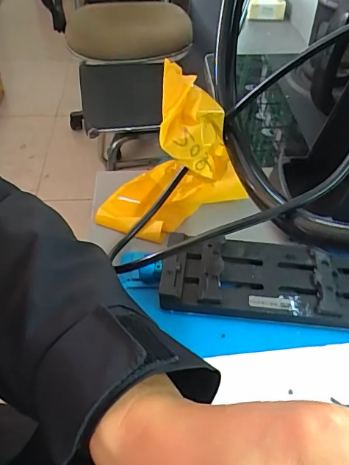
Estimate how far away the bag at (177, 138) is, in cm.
33.2
